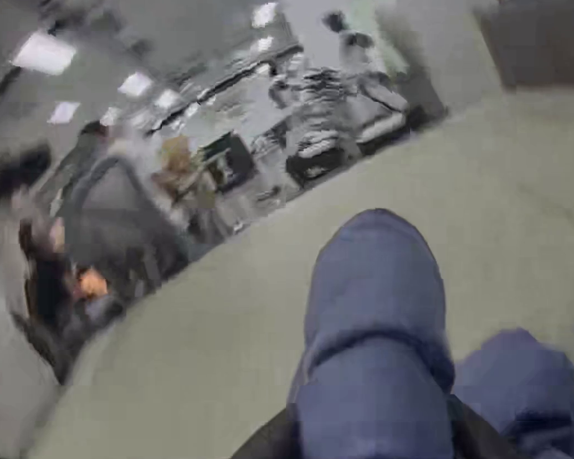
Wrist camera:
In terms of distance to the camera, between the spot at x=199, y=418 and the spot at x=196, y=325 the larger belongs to the spot at x=196, y=325.
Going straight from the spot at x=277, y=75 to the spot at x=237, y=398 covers 144.4 inches.
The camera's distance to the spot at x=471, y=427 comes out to 2.4 inches.
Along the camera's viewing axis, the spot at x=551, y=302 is 7.1 inches out.
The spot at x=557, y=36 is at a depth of 21.8 inches.
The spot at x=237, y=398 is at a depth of 12.4 inches.
